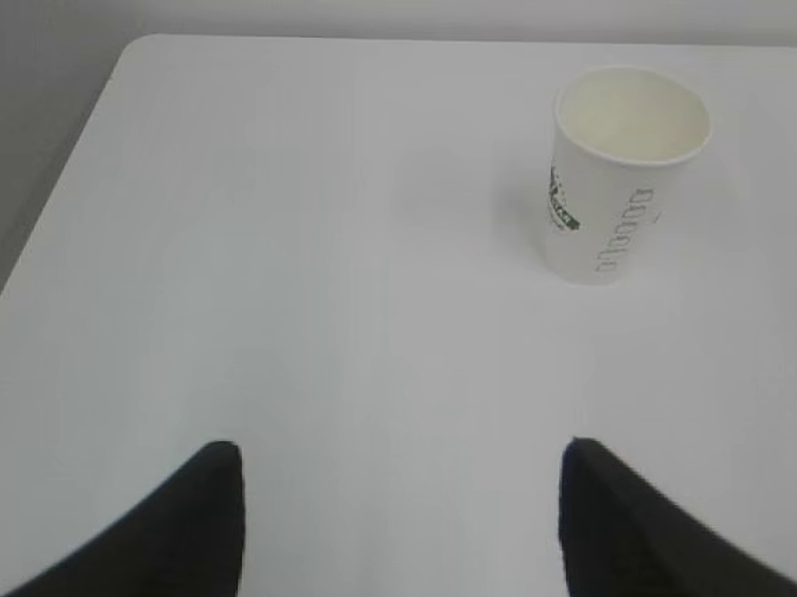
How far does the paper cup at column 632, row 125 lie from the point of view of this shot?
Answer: about 42.5 cm
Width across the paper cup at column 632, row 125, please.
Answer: about 7.2 cm
